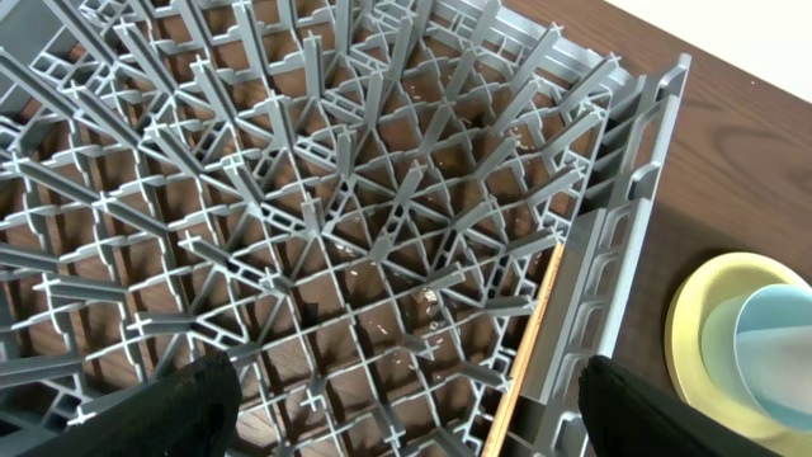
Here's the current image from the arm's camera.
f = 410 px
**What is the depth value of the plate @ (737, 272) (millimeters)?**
around 390 mm

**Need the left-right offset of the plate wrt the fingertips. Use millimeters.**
314 mm to the right

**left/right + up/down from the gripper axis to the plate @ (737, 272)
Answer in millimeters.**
314 mm to the right; 136 mm down

